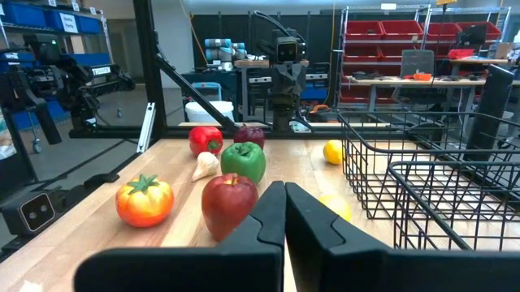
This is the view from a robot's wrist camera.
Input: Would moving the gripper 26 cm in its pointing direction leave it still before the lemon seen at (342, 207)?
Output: Nope
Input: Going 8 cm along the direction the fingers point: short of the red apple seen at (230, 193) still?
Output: Yep
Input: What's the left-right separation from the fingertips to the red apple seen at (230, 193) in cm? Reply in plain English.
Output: It's 4.9 cm left.
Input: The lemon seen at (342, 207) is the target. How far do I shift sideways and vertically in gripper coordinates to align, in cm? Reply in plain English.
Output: Go 9.7 cm right and 14.1 cm down.
